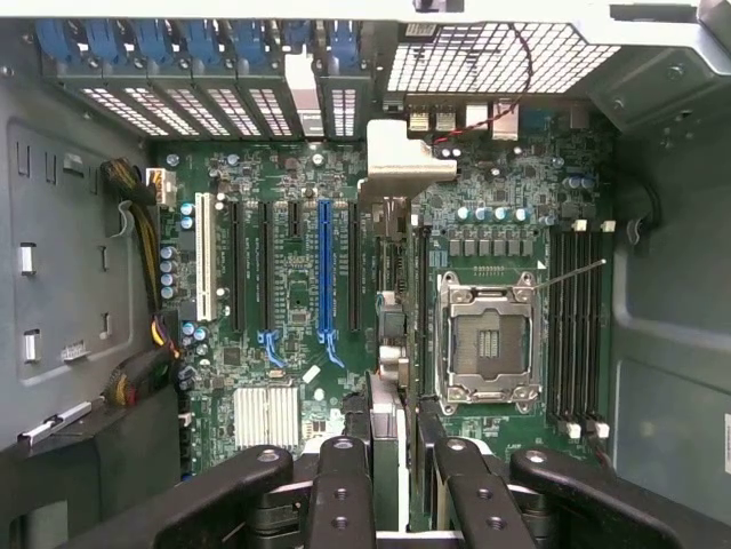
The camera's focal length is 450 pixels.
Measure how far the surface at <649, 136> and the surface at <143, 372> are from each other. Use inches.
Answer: Around 13.1 in, point to point.
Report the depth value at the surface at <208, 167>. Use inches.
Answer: Maybe 12.3 in.
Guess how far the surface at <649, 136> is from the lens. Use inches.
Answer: Close to 10.8 in.
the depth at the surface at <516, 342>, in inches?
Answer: Its depth is about 12.6 in.
